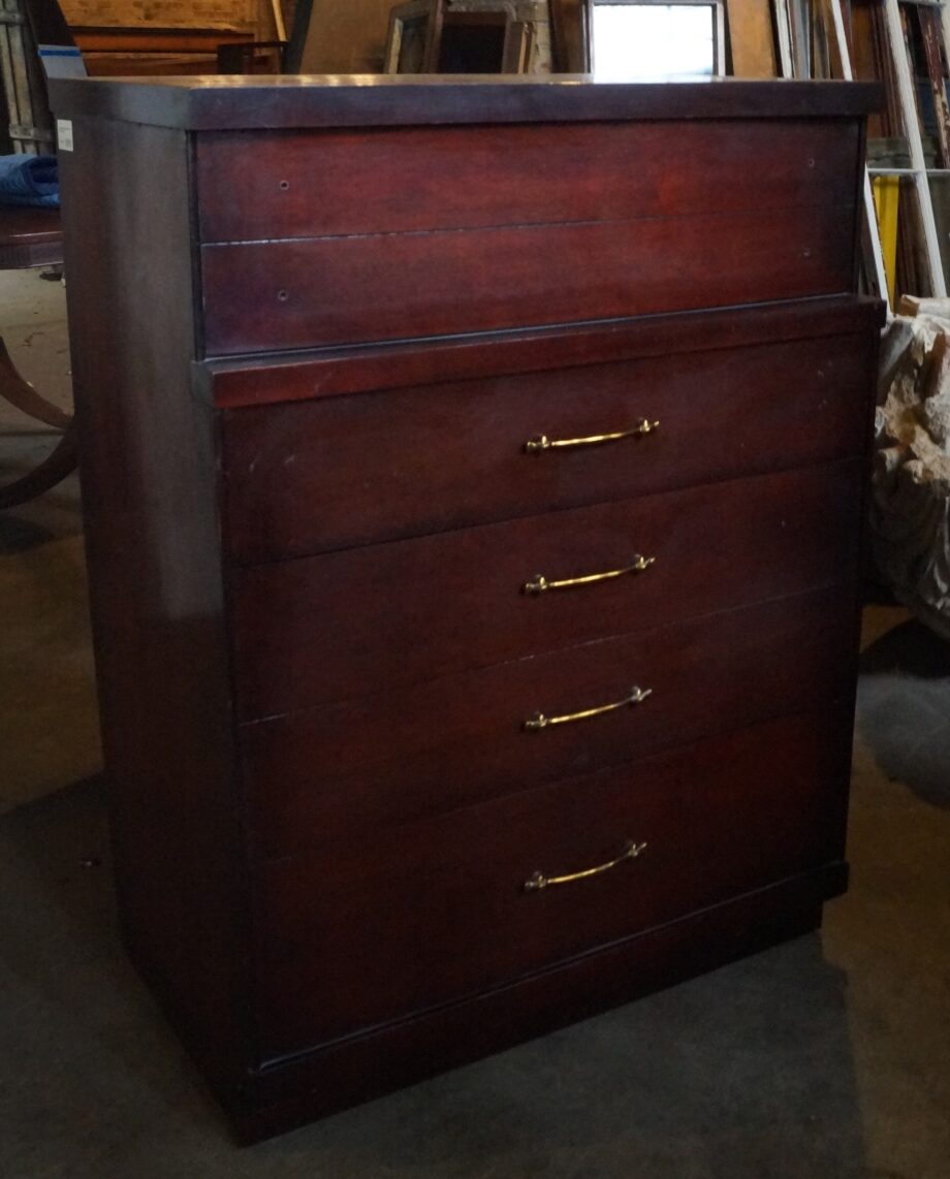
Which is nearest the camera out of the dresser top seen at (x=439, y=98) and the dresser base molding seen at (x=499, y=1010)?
dresser top
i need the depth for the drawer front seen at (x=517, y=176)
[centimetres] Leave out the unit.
248.3
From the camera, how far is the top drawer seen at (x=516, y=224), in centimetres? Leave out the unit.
249.8
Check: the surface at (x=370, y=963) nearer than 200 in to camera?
yes
